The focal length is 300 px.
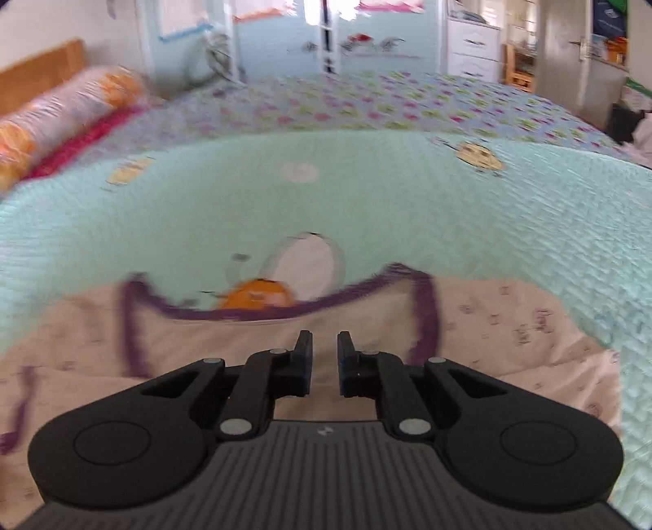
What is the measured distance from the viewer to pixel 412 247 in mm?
250

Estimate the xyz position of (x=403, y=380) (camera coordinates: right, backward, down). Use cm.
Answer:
(2.1, -7.8, 3.1)

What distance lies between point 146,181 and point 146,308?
0.962ft

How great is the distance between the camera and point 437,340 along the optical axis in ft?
0.561

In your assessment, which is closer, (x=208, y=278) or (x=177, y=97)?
(x=208, y=278)

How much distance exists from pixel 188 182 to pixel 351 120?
32.7 cm

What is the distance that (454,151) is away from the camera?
0.398 m

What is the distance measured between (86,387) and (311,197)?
275 mm

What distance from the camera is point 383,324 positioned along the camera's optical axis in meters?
0.186

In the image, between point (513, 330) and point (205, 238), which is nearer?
point (513, 330)

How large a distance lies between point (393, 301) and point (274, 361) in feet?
0.407

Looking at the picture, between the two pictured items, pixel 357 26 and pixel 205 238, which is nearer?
pixel 205 238

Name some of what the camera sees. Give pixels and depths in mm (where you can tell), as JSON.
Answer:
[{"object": "orange-patterned bolster", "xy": [61, 118]}, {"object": "flowered blanket", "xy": [407, 102], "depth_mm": 627}, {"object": "garment", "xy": [509, 325], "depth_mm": 170}]

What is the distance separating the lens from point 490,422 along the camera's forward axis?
0.176 feet

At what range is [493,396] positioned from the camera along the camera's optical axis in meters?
0.068

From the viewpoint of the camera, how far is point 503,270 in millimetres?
222

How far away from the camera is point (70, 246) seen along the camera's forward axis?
293mm

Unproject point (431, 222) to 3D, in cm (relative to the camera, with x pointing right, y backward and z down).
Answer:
(9.8, -27.4, -4.1)
